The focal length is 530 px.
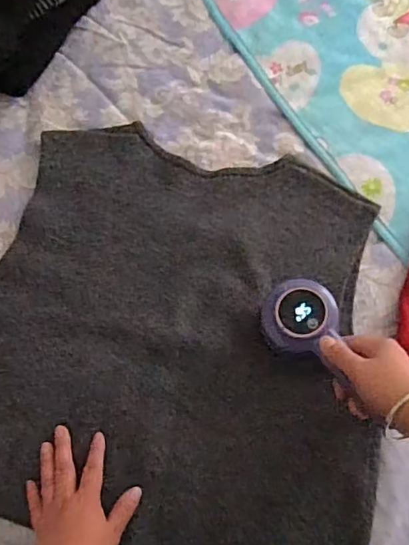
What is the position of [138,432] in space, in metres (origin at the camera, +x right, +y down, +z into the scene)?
(-0.069, 0.169, 0.532)

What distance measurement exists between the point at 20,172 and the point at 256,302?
32.8 cm

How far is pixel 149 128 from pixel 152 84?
69mm

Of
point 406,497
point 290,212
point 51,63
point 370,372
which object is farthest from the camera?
point 51,63

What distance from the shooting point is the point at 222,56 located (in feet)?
2.53

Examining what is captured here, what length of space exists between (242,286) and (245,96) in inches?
10.61

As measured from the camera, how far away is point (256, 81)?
0.75 m

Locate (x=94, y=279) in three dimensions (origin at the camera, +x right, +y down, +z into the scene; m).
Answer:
(-0.126, 0.011, 0.610)

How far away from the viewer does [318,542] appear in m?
0.50

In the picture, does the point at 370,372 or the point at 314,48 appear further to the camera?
the point at 314,48

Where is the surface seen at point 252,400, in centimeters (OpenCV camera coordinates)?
(5.2, 14.0, 55.8)

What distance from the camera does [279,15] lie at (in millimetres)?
799

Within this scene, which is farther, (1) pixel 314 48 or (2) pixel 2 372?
(1) pixel 314 48

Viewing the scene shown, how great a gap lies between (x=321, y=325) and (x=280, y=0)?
0.50 meters

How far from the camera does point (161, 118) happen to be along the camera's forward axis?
716 mm

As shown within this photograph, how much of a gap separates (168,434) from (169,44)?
0.52 metres

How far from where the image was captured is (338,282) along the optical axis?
2.071ft

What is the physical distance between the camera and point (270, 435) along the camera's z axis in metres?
0.54

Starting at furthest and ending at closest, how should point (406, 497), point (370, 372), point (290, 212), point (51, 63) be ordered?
point (51, 63), point (290, 212), point (406, 497), point (370, 372)

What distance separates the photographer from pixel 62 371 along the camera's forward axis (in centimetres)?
55.6

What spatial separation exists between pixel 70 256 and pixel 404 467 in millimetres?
439

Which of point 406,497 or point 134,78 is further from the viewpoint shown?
point 134,78

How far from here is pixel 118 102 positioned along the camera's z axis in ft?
2.37
